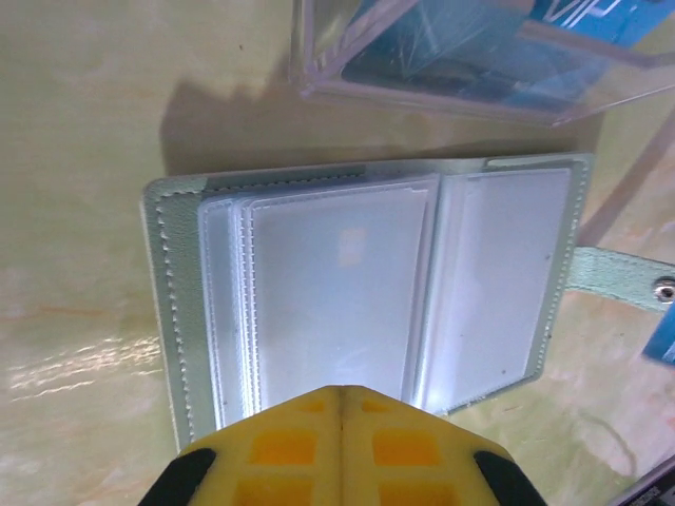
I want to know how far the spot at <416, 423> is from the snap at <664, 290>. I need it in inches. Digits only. 6.0
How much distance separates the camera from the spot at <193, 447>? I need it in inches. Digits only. 2.6
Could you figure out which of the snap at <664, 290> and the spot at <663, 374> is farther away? spot at <663, 374>
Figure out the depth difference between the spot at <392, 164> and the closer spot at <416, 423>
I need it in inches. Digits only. 1.9
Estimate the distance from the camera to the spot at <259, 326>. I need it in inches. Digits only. 4.1
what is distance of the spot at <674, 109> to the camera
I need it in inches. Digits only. 7.3
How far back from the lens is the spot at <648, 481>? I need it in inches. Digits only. 14.5
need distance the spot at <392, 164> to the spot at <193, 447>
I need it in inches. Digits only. 3.5
